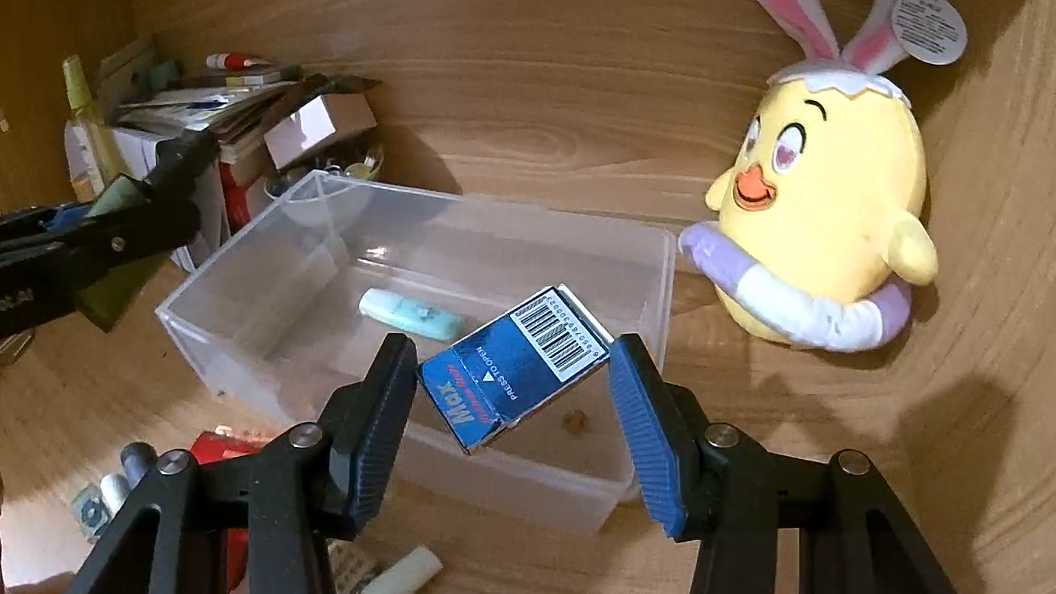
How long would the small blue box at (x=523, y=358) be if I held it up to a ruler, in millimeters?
49 mm.
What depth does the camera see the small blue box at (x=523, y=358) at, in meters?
0.122 m.
